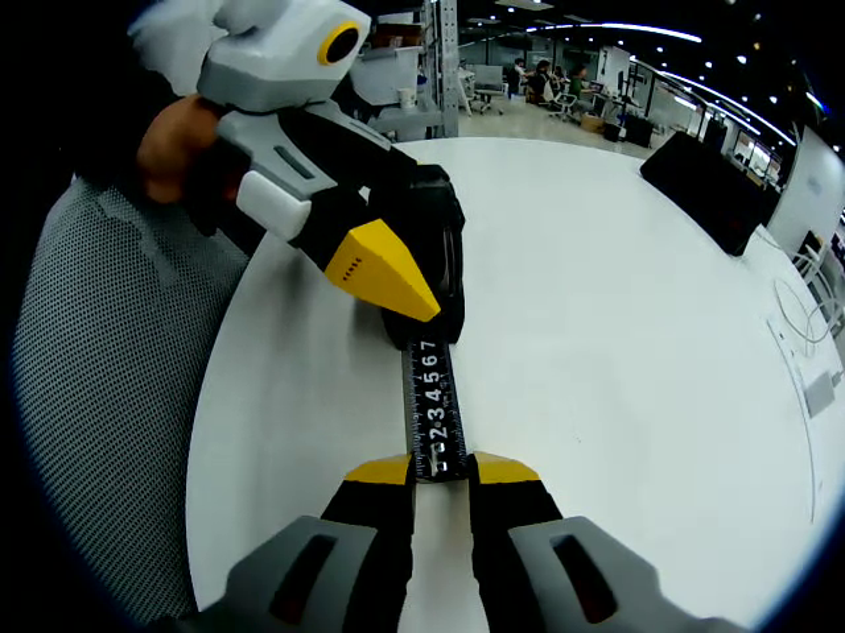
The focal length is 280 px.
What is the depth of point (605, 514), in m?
0.096
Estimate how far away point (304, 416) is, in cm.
13.9
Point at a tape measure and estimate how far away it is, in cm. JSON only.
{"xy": [432, 414], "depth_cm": 12.5}
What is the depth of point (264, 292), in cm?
20.1
